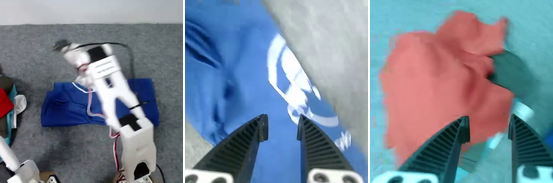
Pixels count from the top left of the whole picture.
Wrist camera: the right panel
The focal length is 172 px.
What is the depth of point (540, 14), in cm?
32.9
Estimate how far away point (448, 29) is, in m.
0.299
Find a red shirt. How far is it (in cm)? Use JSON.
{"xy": [435, 83], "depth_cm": 18.5}
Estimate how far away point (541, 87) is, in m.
0.307
